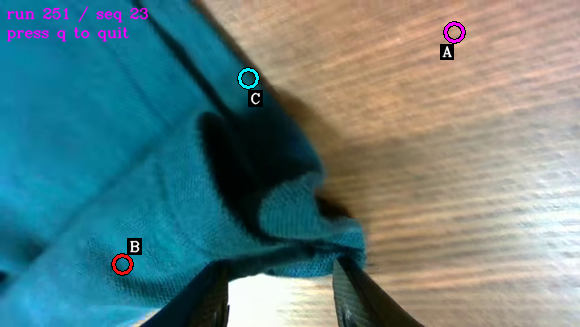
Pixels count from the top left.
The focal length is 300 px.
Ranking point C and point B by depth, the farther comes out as point B.
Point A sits 0.068 metres from the camera.
